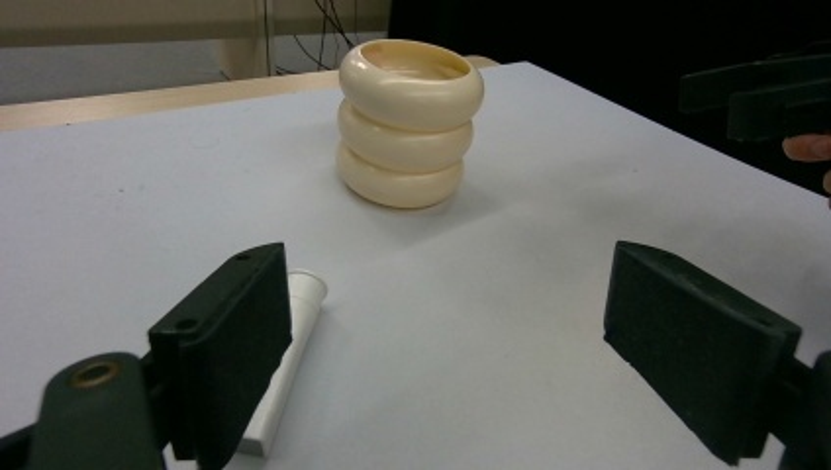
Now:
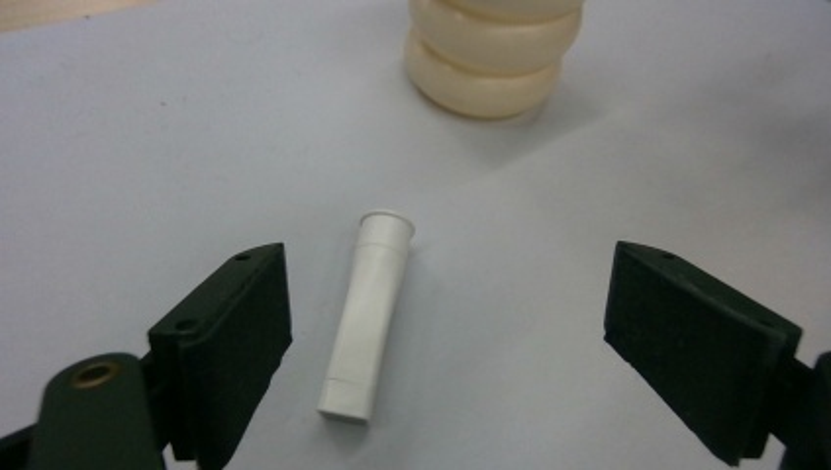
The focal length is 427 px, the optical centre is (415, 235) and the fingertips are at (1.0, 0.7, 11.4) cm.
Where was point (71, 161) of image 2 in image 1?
[24, 232]
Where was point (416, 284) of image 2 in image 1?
[327, 337]
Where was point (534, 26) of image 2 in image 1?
[435, 135]
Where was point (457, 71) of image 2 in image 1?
[379, 171]
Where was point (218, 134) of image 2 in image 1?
[167, 215]
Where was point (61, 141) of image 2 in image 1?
[19, 216]
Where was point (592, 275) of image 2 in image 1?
[488, 329]
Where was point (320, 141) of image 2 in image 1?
[257, 223]
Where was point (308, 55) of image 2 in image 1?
[256, 159]
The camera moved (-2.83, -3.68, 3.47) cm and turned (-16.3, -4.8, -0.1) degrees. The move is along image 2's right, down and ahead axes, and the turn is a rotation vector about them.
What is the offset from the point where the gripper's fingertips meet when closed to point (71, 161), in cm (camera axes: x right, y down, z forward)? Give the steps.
Same point in image 1: (24, 232)
Lens distortion: small
Corrected for the turn = (24, 232) rotated by (16.3, 4.8, 0.1) degrees = (71, 111)
Shift in y = 111 - 161 = -50 px
Pixels from centre = 111 - 235 = -124 px
Depth = (focal length * move down - pixels from centre * move ahead) / shift = (427 * (-3.68) - (-124) * 3.47) / (-50) = (-1571.36 - (-430.28)) / (-50) = -1141.08 / (-50) = 22.8 cm
Right of the camera ≈ -18.6 cm
Down from the camera ≈ -4.0 cm
Offset = (right, down, depth) - fingertips = (-18.6, -4.0, 22.8) - (1.0, 0.7, 11.4) = (-19.6, -4.7, 11.4) cm
Between the fingers? no
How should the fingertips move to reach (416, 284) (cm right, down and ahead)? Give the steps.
Same point in image 1: (327, 337)
Lens distortion: small
Corrected for the turn = (327, 337) rotated by (16.3, 4.8, 0.1) degrees = (366, 213)
Shift in y = 213 - 284 = -71 px
Pixels from centre = 213 - 235 = -22 px
Depth = (focal length * move down - pixels from centre * move ahead) / shift = (427 * (-3.68) - (-22) * 3.47) / (-71) = (-1571.36 - (-76.34)) / (-71) = -1495.02 / (-71) = 21.1 cm
Right of the camera = (x - centre x) * depth / focal length = (416 - 415) * 21.1 / 427 = 0.0 cm
Down from the camera = (y - centre y) * depth / focal length = (284 - 235) * 21.1 / 427 = 2.4 cm
Offset = (right, down, depth) - fingertips = (0.0, 2.4, 21.1) - (1.0, 0.7, 11.4) = (-1.0, 1.7, 9.7) cm
Between the fingers? no
